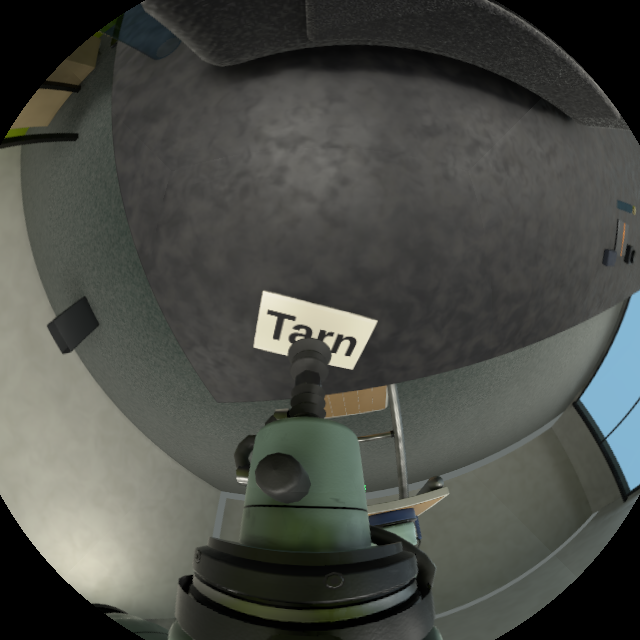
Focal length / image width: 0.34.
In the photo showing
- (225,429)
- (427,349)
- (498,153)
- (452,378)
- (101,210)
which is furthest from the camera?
(225,429)

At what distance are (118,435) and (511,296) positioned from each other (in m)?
3.772

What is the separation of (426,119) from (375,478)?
380.7cm

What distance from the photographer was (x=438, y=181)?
9.90 inches

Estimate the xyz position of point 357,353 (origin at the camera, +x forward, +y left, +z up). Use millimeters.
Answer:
(407, -71, -63)

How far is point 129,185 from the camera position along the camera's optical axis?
22.8 centimetres

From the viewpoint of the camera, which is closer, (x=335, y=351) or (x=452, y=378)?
(x=335, y=351)

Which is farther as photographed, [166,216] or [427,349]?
[427,349]

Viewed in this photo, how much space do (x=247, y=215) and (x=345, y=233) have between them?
0.145 meters

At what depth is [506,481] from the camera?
108.06 inches

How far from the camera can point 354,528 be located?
3.8cm

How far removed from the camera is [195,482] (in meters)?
2.878

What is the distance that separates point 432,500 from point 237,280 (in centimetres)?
71.3

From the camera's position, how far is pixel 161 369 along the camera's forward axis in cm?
145.9

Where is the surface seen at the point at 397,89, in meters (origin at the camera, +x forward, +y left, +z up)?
(0.176, -0.112, 0.333)

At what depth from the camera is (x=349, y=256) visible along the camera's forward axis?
31.8 centimetres

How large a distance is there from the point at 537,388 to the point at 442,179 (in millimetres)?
3403

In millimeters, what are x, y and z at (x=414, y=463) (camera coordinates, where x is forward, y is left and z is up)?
(2493, -1362, -2068)

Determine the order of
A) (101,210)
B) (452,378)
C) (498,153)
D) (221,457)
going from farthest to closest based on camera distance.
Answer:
(221,457) → (452,378) → (101,210) → (498,153)

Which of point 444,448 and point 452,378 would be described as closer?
point 452,378

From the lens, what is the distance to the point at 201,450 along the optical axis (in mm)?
2238

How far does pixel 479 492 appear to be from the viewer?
112.68 inches

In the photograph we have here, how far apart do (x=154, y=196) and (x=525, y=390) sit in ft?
11.278
